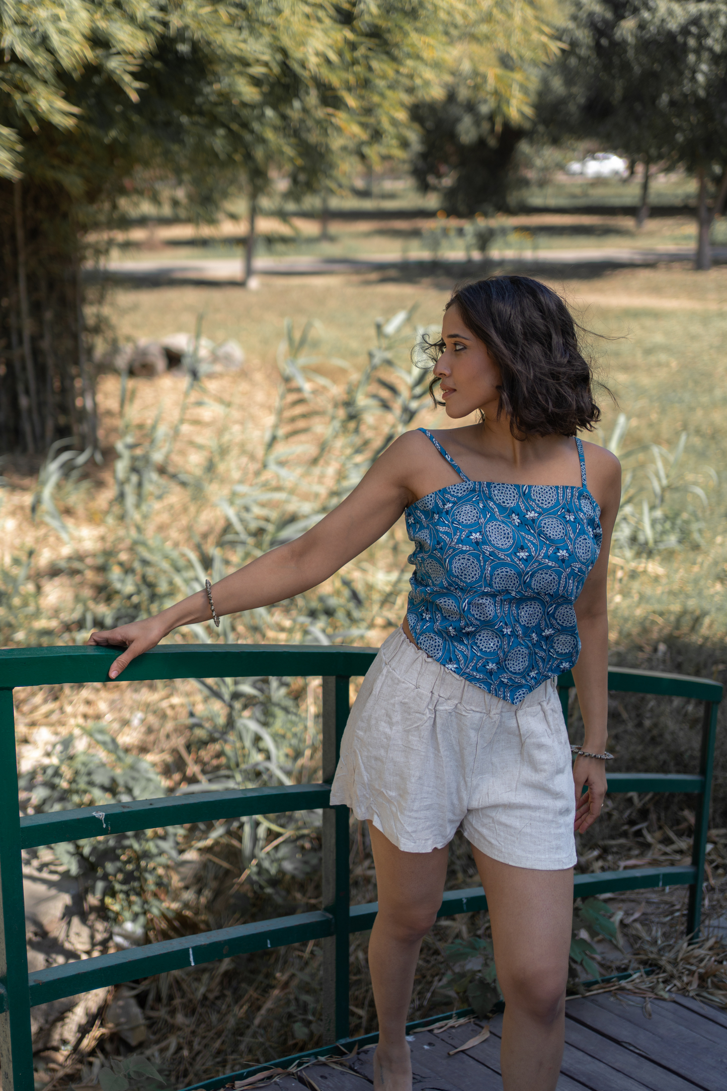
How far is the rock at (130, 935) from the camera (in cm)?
315.6
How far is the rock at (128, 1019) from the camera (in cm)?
306.6
